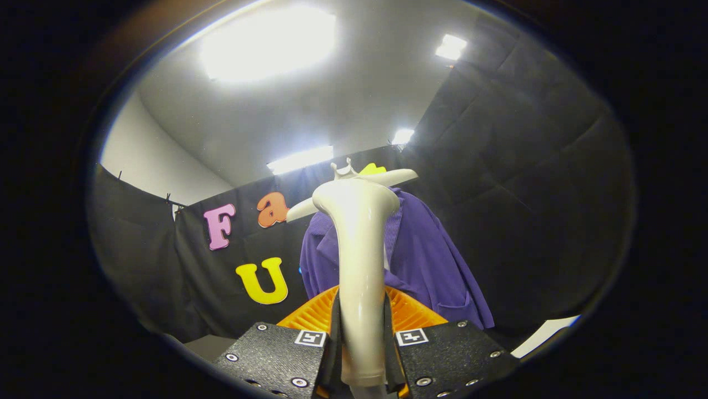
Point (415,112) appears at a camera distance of 104.9 in.
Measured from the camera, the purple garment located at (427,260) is 14.1 in away.
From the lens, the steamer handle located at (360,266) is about 4.5 in away.
